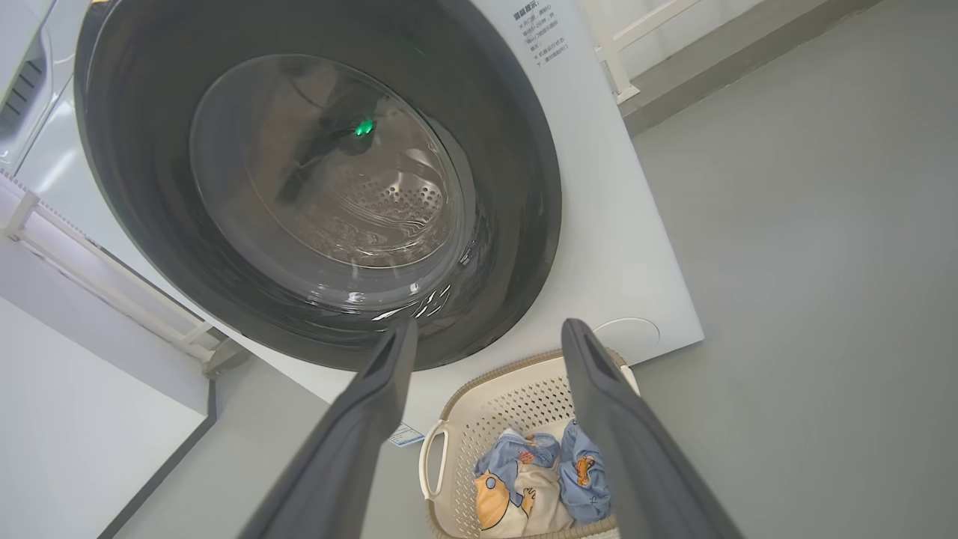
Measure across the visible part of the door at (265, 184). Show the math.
Real size ≈ 45.6 cm
Opposite edges: (99, 184), (559, 184)
Apparent size = 559 − 99 = 460 px
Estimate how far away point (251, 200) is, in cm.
43.3
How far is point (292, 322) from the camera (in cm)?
50.1
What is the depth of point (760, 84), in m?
0.911
